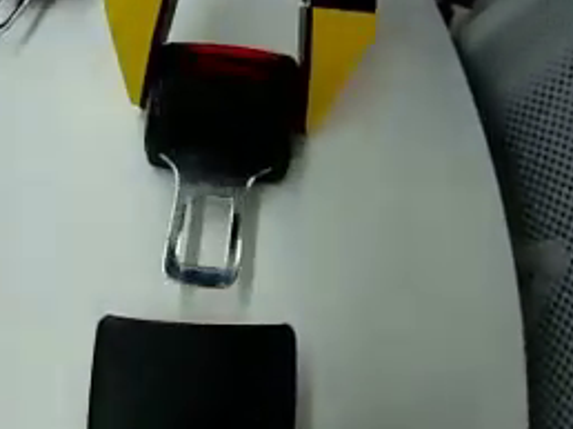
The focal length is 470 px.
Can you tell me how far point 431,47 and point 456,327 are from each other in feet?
0.438

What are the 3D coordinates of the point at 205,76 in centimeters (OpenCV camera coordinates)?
(-2.6, -4.6, 15.2)

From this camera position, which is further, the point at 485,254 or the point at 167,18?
the point at 485,254

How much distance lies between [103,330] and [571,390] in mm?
170

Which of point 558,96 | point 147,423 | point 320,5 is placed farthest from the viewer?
point 558,96

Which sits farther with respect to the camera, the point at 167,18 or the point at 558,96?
the point at 558,96

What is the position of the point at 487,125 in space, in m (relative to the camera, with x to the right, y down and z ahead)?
(0.102, -0.045, 0.219)

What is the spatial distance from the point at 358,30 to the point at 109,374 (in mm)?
125

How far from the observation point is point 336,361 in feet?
0.458

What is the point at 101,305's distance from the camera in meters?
0.133

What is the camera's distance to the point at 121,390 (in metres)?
0.096

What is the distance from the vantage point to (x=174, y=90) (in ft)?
0.492

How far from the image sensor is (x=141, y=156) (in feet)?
0.522

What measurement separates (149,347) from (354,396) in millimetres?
68

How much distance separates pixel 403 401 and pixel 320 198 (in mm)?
73

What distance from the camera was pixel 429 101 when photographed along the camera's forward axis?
0.196 m

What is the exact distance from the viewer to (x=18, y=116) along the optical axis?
0.159m

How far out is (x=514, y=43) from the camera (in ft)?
0.671

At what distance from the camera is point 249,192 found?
16.0 centimetres

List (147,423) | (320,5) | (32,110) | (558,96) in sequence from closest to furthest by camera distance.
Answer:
(147,423) → (320,5) → (32,110) → (558,96)

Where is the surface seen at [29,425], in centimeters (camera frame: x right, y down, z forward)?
(-7.3, 6.2, 11.3)

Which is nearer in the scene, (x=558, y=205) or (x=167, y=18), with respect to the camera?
(x=167, y=18)

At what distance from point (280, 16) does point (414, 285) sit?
132 millimetres
